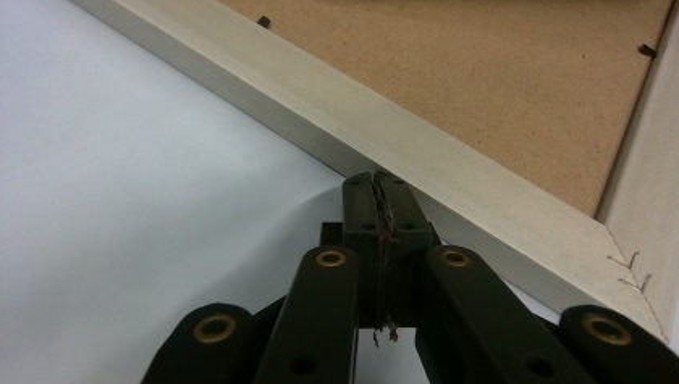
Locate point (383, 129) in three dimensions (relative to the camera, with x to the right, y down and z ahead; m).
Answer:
(0.015, -0.021, 0.117)

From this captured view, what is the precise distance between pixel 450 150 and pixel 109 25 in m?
0.149

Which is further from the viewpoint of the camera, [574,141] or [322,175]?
[574,141]

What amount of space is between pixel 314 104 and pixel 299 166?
2.1cm

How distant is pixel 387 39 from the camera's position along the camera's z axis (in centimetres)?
16.6

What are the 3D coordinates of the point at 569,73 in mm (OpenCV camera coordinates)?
(119, -61, 179)

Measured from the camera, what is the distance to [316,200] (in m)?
0.114

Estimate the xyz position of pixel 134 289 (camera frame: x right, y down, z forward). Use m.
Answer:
(-0.062, 0.030, 0.106)

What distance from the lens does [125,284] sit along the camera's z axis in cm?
10.6

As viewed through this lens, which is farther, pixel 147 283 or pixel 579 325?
pixel 147 283

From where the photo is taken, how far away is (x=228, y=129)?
0.130 metres

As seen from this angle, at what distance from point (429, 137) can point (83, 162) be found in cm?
12.1

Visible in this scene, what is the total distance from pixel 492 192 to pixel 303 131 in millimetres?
65

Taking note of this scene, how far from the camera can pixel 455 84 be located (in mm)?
163

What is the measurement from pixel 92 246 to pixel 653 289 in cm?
17.2

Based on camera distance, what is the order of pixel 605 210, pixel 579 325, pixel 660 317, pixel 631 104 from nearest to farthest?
1. pixel 579 325
2. pixel 660 317
3. pixel 605 210
4. pixel 631 104

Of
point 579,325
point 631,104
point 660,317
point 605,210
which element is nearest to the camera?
point 579,325

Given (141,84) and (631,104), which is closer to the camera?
(141,84)

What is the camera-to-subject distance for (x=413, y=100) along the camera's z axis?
152 millimetres

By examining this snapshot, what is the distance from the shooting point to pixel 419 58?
0.165m

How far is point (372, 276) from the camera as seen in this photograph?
7.8cm

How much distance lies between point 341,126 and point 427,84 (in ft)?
0.223

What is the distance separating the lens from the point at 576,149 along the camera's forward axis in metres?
0.156
